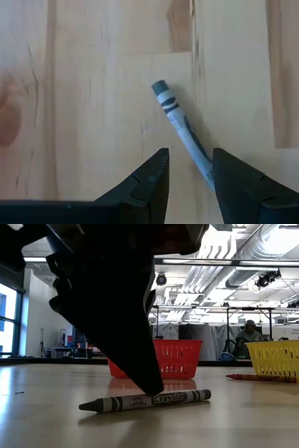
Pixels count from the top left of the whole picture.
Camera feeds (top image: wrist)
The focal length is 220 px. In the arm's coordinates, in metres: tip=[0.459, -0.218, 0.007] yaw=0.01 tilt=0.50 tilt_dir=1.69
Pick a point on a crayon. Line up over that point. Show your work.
Crayon: pixel (179, 123)
Going straight down, the gripper lands at: (193, 159)
Error right in the picture ~ -0.008 m
Error up in the picture ~ 0.019 m
Picture right, in the arm's axes = (cos(yaw), sin(yaw)) = (cos(0.01), sin(0.01)) = (1.000, 0.010)
Picture up, in the arm's axes = (-sin(yaw), cos(yaw)) = (-0.010, 1.000)
Move = error right * picture right + error up * picture up = -0.008 * (1.000, 0.010) + 0.019 * (-0.010, 1.000) = (-0.008, 0.019) m
Goal = tip + move = (0.459, -0.218) + (-0.008, 0.019) = (0.451, -0.199) m
Distance to move = sqrt((-0.008)**2 + 0.019**2) = 0.021 m
Already lined up (within 0.02 m)? 0.021 >= 0.02, so no
